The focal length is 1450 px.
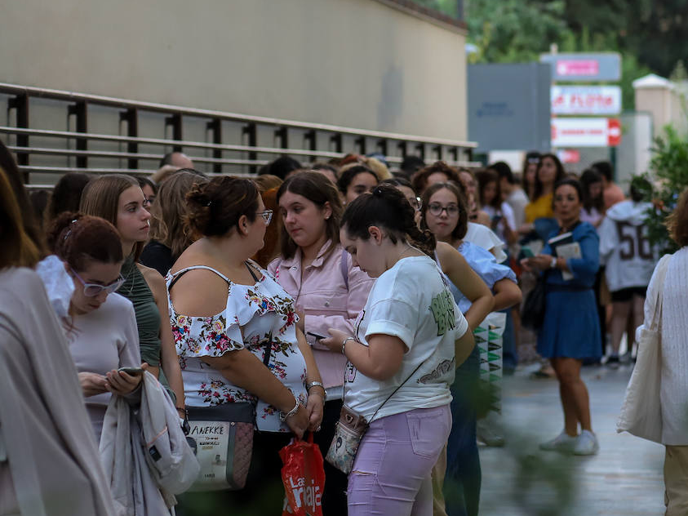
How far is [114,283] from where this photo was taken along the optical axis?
14.2 ft

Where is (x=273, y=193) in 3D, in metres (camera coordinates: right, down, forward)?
(-0.34, -0.31, 6.92)

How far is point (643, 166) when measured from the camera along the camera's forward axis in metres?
40.8

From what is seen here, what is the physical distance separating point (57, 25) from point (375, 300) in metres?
5.07

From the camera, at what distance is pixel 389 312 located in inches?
202

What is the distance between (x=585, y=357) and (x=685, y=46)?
45468mm

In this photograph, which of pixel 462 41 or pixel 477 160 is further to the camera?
pixel 477 160

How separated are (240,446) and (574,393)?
424 centimetres

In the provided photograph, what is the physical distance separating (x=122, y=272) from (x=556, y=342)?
19.6 ft

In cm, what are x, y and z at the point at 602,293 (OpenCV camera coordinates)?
(274, 38, 1539)

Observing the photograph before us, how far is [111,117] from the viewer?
10.4 metres

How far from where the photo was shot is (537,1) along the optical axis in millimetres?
46451

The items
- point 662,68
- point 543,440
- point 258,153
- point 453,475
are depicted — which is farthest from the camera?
point 662,68

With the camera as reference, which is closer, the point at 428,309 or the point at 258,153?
the point at 428,309

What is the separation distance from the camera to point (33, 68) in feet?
30.3

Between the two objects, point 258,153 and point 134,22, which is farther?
point 258,153

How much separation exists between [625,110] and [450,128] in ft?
89.2

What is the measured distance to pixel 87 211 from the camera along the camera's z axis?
5.24 meters

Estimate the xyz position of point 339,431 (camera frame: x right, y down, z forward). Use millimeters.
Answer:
(-18, 631, 5287)

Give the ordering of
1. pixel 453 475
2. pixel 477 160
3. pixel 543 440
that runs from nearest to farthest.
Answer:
pixel 543 440 → pixel 453 475 → pixel 477 160

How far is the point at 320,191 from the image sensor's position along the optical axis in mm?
6142

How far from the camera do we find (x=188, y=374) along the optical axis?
5.22 meters

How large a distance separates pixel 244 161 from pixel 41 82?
3567 mm
